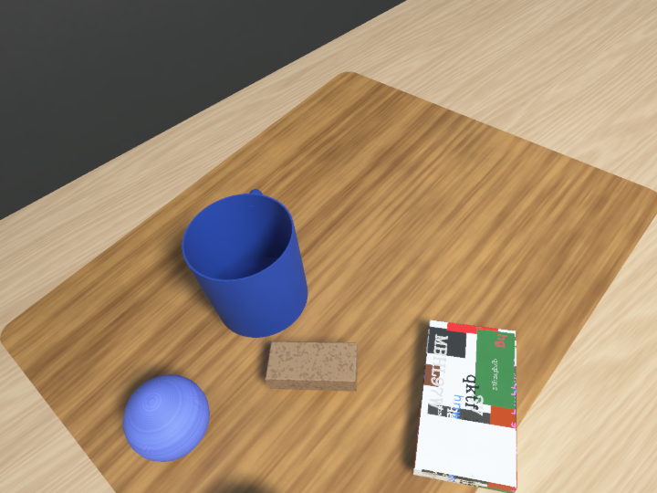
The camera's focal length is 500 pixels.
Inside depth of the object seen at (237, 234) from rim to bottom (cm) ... 8.9
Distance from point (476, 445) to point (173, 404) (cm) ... 22.2
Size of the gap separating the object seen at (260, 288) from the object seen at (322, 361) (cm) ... 1.7
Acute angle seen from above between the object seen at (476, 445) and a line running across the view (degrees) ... 78
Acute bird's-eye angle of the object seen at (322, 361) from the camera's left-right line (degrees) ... 4
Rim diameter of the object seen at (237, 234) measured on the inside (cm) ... 9.0
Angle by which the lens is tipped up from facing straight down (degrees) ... 39
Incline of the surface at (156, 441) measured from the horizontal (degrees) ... 52
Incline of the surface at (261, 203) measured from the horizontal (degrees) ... 89
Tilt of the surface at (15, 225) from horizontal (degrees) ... 0
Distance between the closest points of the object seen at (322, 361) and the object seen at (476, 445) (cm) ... 5.3
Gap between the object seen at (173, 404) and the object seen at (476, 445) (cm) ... 15.8
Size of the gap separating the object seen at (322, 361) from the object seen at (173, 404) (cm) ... 4.8
